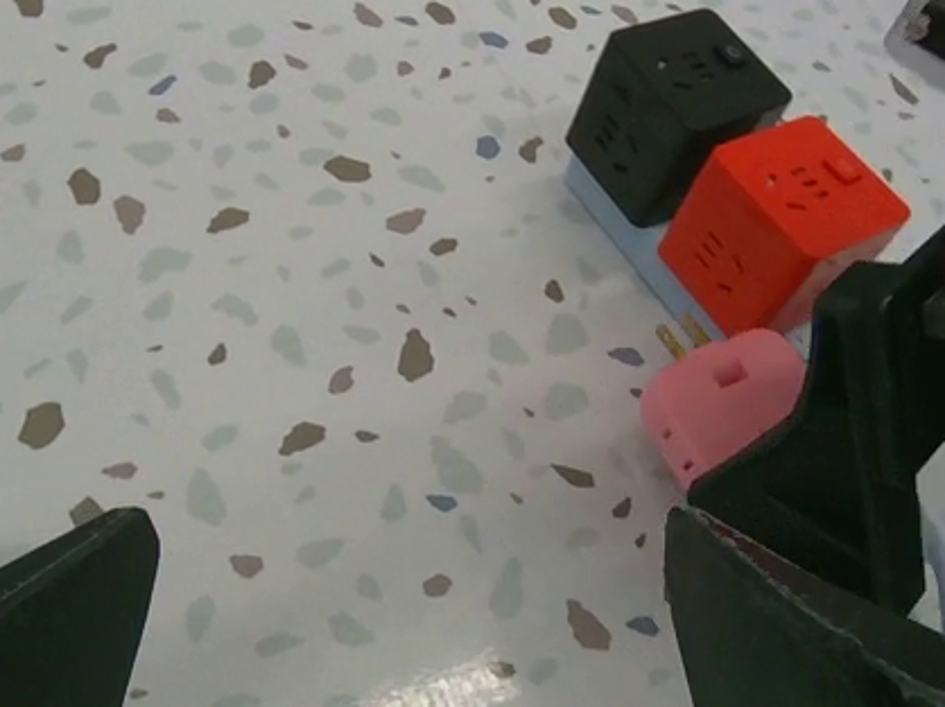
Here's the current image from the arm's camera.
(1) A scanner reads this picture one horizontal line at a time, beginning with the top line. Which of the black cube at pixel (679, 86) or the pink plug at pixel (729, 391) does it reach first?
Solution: the black cube
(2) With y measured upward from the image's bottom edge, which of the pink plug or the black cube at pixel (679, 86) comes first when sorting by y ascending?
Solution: the pink plug
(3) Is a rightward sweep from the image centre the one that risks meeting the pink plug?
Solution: yes
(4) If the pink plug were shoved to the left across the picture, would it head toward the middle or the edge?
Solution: the middle
